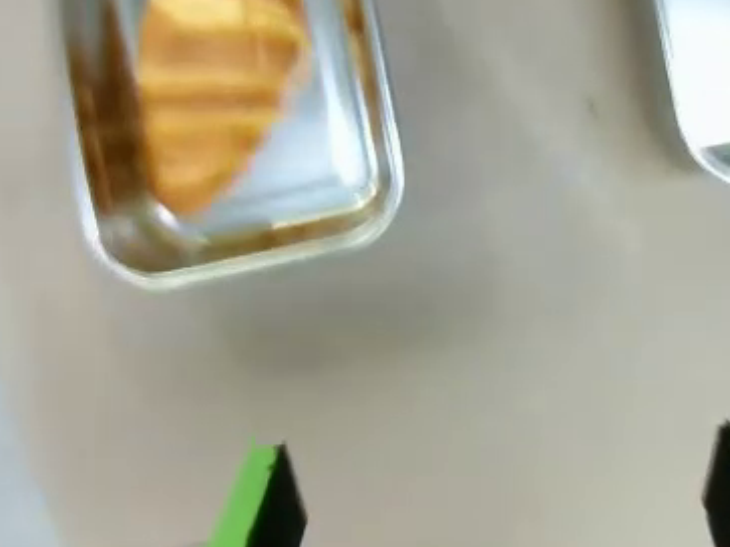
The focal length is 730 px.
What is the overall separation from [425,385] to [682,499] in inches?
6.03

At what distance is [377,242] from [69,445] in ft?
0.64

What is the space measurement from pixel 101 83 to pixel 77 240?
0.08 metres

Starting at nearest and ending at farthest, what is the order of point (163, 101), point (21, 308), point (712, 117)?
point (163, 101), point (712, 117), point (21, 308)

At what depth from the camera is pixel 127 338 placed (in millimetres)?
348

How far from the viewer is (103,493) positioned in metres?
0.36

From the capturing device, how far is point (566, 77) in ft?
1.03

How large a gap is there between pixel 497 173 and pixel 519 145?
0.02 metres

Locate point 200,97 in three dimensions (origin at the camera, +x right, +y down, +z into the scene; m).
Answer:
(-0.068, -0.071, 0.286)

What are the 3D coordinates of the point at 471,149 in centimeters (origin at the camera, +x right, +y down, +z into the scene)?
(4.8, -5.6, 32.4)

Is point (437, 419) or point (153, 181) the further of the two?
point (437, 419)

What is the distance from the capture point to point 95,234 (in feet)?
0.93

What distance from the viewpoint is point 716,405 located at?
13.30 inches

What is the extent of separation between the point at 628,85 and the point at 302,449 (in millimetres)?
234

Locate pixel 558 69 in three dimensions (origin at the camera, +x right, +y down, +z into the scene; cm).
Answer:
(8.7, -9.3, 31.5)

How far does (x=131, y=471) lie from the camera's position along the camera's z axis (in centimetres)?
36.0

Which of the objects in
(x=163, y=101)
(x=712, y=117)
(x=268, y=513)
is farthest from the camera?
(x=712, y=117)

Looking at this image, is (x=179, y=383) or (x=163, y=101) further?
(x=179, y=383)

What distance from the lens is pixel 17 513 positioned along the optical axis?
4.398ft

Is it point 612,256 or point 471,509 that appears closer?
point 612,256

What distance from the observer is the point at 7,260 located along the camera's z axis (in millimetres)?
346

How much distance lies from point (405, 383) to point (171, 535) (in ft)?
0.50

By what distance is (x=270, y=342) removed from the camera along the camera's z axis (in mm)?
344
